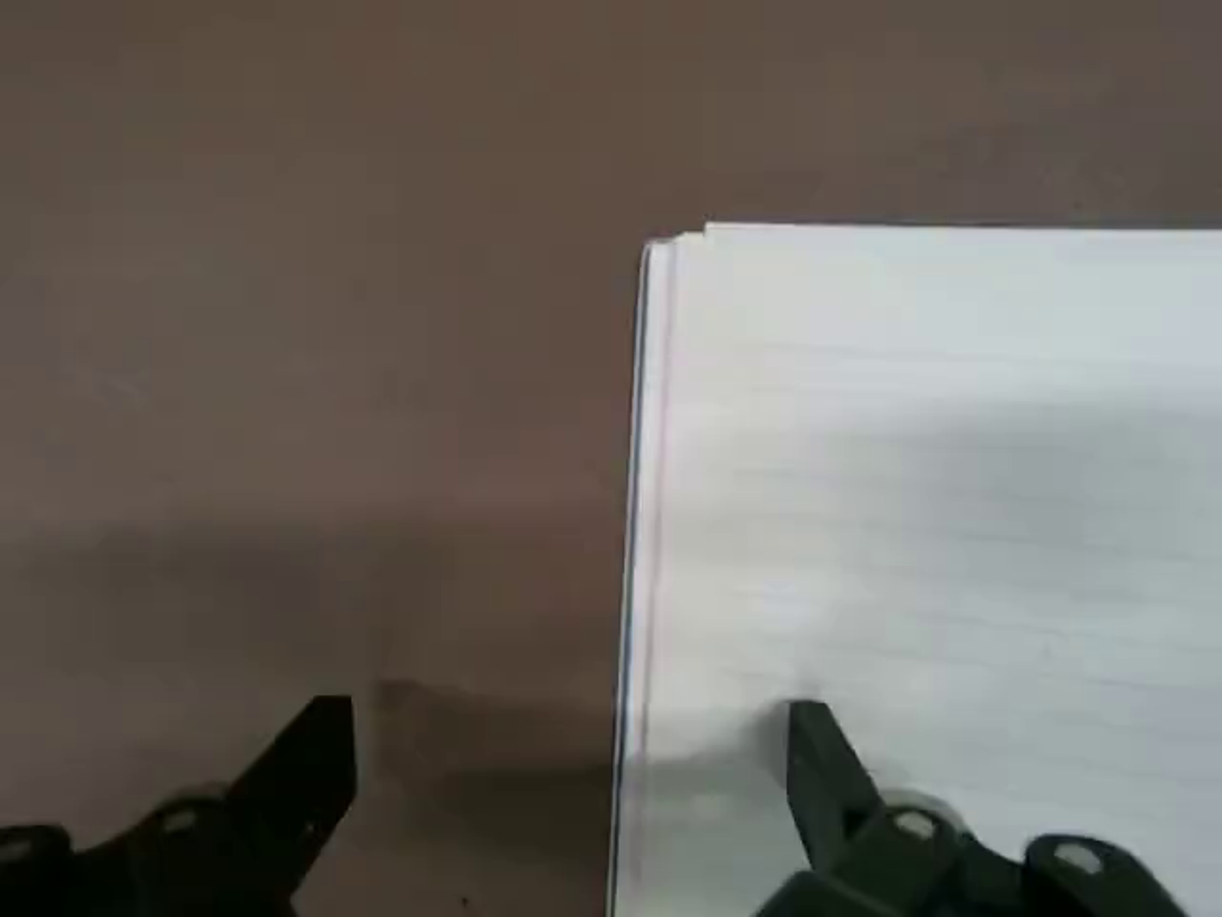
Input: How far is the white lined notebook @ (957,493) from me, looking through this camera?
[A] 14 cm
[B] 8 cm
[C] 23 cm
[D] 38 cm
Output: A
